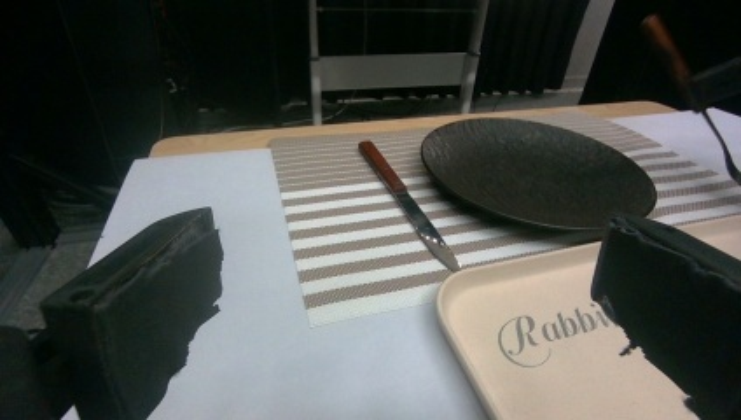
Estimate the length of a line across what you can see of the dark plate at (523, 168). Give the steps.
Real span ≈ 20.3 cm
Edges: (421, 146), (654, 201)
Span in pixels = √((654 − 421)² + (201 − 146)²) = 239 px
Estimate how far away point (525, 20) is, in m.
2.230
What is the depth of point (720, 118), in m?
0.549
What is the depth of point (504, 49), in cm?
230.2
